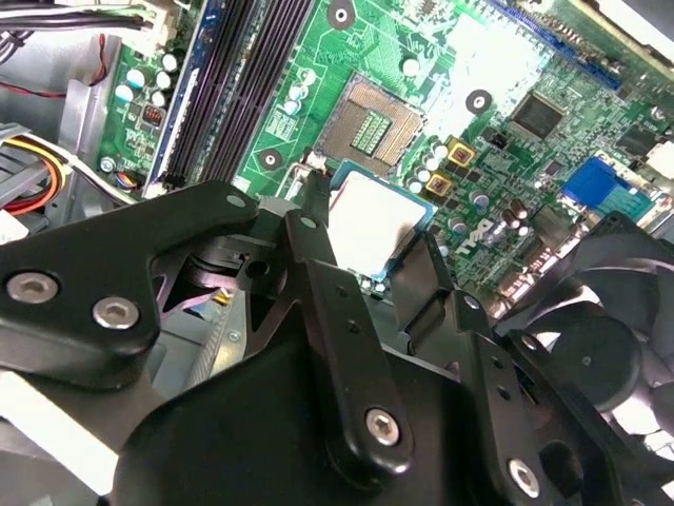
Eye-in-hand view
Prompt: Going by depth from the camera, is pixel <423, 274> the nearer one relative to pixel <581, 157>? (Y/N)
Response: Y.

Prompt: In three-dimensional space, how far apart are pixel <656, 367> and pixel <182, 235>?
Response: ~15.7 centimetres.

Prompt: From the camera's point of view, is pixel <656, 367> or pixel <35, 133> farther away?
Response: Pixel <35, 133>.

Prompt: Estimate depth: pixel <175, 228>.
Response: ~8.7 centimetres.

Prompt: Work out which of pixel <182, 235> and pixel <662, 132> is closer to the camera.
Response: Pixel <182, 235>.

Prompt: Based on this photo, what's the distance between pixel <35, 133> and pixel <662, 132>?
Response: ~32.5 centimetres.

